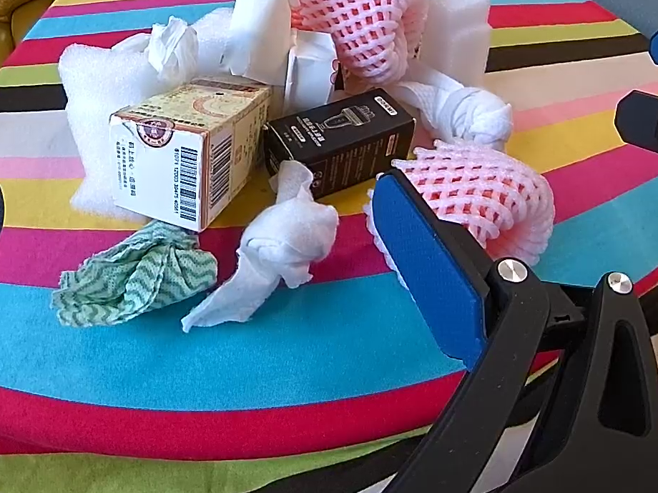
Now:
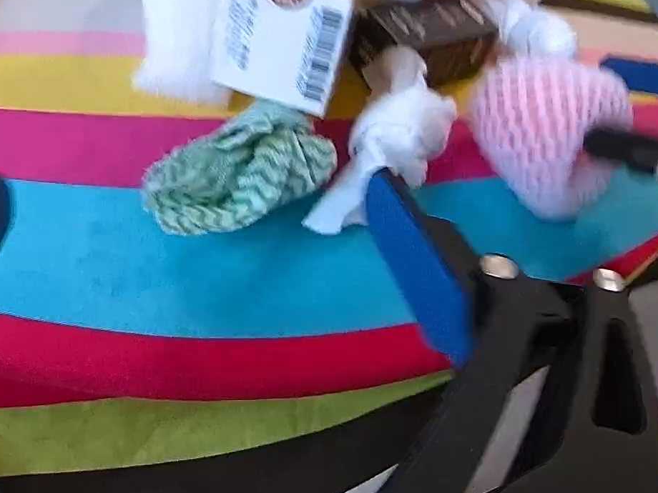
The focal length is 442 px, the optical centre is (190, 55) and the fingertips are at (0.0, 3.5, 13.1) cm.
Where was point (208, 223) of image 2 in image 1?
[96, 319]
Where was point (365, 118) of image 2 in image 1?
[246, 231]
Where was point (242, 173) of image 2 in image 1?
[128, 280]
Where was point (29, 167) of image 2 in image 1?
out of view
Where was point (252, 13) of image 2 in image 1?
[131, 153]
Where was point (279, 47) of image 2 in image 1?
[155, 179]
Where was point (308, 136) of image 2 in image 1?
[186, 250]
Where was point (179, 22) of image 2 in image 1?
[99, 153]
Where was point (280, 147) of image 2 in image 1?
[157, 260]
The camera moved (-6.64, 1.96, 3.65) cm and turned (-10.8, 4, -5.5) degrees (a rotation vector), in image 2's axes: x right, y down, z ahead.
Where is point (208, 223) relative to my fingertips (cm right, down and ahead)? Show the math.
In image 1: (96, 319)
Lens distortion: too large to triangulate
Depth by eye ≈ 13.8 cm
Right of the camera ≈ 0.6 cm
Down from the camera ≈ 5.5 cm
Offset = (right, down, depth) − fingertips = (0.6, 5.5, 13.8) − (0.0, 3.5, 13.1) = (0.6, 2.0, 0.7) cm
Would closing now pinch that exact spot? no
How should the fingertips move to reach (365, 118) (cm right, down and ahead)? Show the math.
In image 1: (246, 231)
Lens distortion: small
Corrected for the turn = (246, 231) rotated by (10.8, -4, 5.5) degrees = (200, 142)
Disparity in x = 200 − 365 = -165 px
Pixels from centre = 200 − 190 = 10 px
Depth = (focal length × move right − pixels from centre × move ahead) ÷ disparity = (442 × (-6.64) − 10 × 3.65) ÷ (-165) = (-2934.88 − 36.5) ÷ (-165) = -2971.38 ÷ (-165) = 18.0 cm
Right of the camera ≈ 7.6 cm
Down from the camera ≈ 2.7 cm
Offset = (right, down, depth) − fingertips = (7.6, 2.7, 18.0) − (0.0, 3.5, 13.1) = (7.6, -0.8, 4.9) cm
Would closing now pinch that exact spot? no
